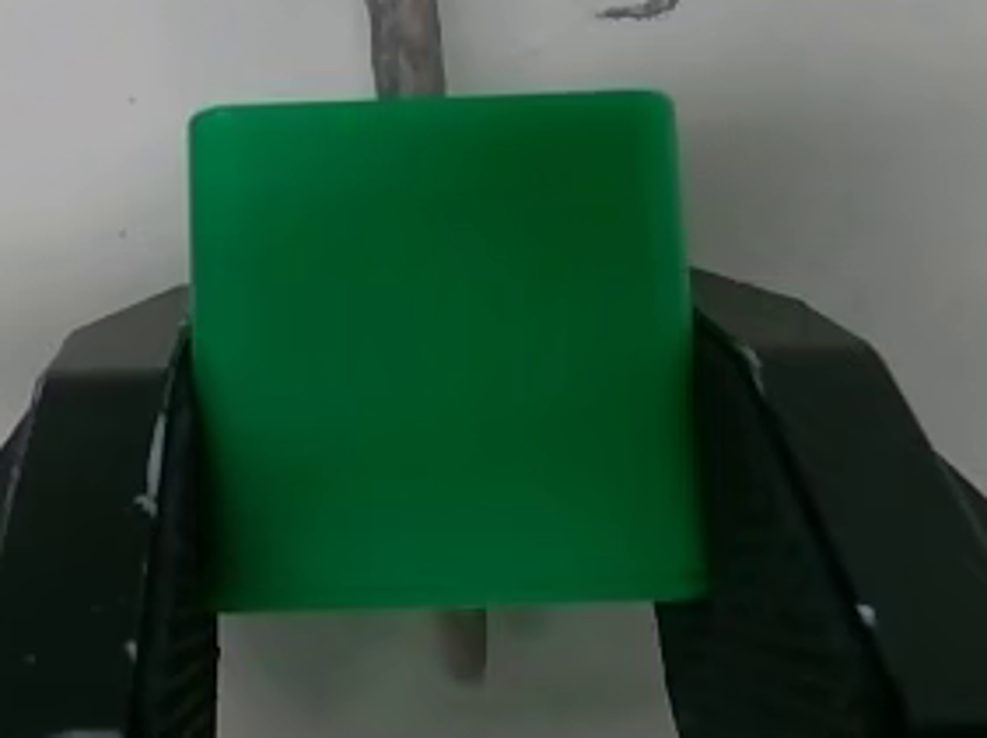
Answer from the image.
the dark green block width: 28 mm.
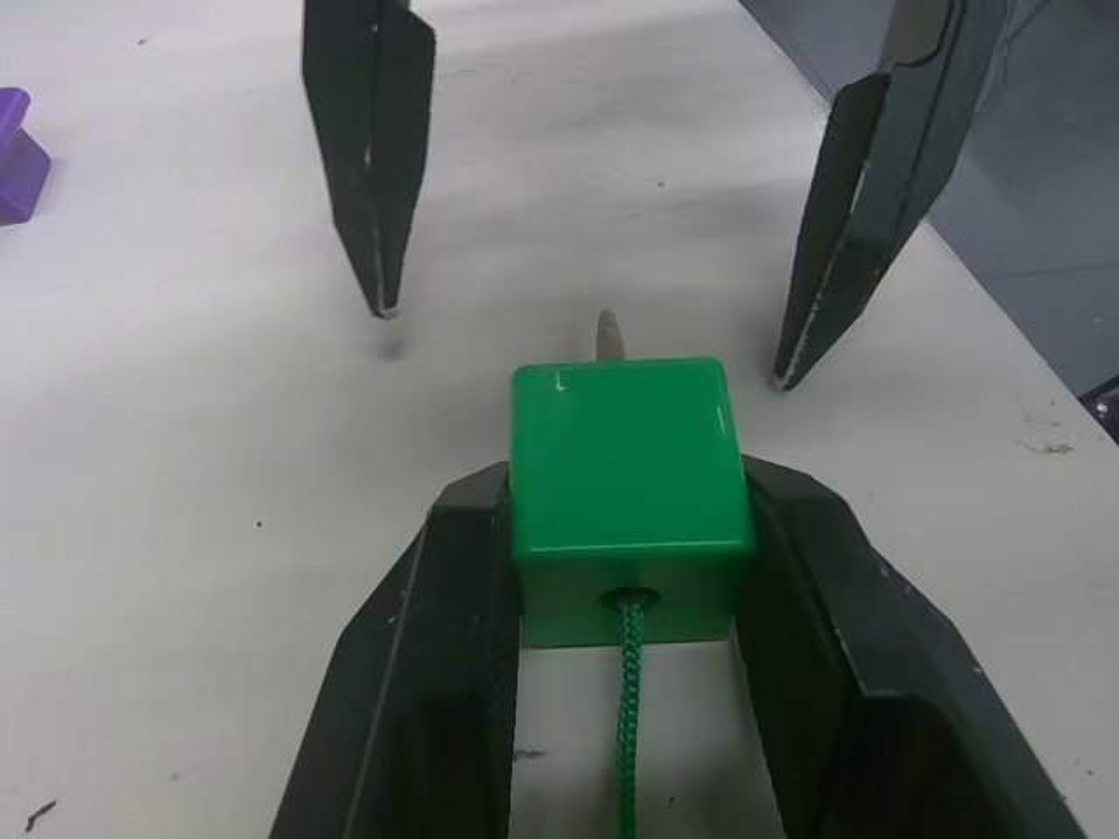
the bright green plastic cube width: 27 mm.
